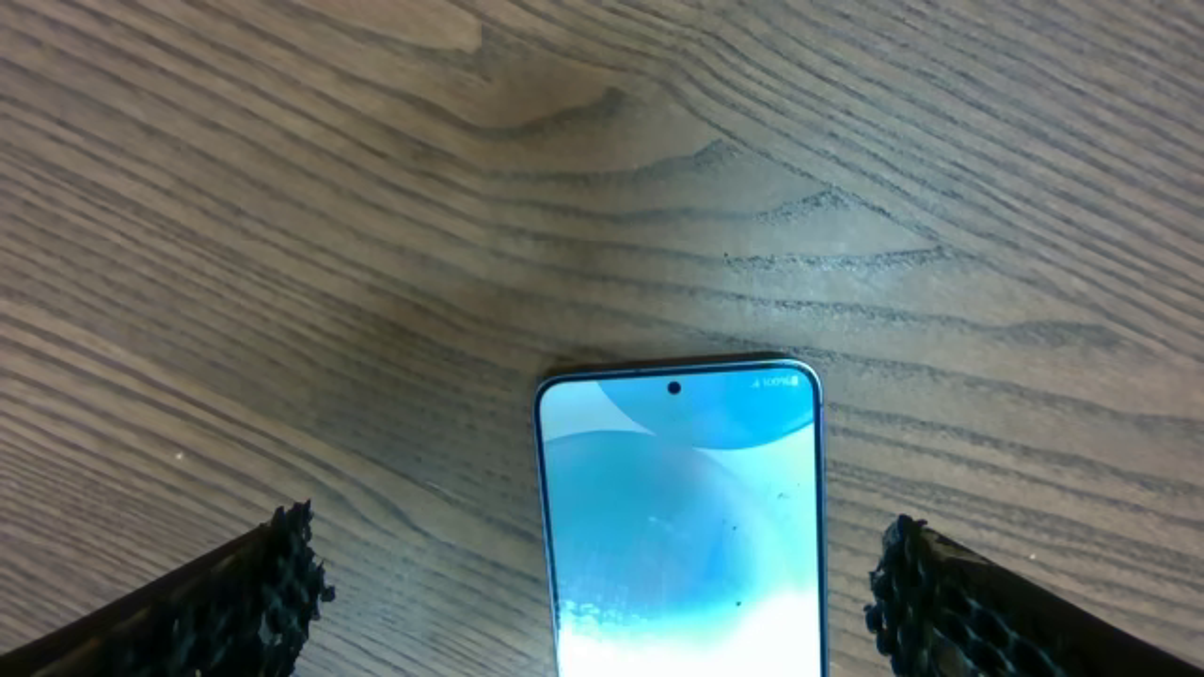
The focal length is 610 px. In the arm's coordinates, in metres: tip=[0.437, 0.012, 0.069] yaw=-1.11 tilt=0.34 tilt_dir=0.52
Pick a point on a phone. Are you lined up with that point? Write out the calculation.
Phone: pixel (680, 442)
Where the gripper would land: (604, 436)
Gap right in the image ≈ 0.021 m
Gap up in the image ≈ -0.001 m
Image right, in the arm's axes = (cos(yaw), sin(yaw)) = (cos(-1.11), sin(-1.11)) = (0.445, -0.896)
Image up, in the arm's axes = (-sin(yaw), cos(yaw)) = (0.896, 0.445)
Move = gap right × image right + gap up × image up = 0.021 × (0.445, -0.896) + (-0.001) × (0.896, 0.445) = (0.008, -0.019) m
New position = tip + move = (0.437, 0.012) + (0.008, -0.019) = (0.445, -0.007) m
Distance to move = √(0.008² + (-0.019)²) = 0.021 m
Lined up (within 0.02 m)? 0.021 ≥ 0.02, so no
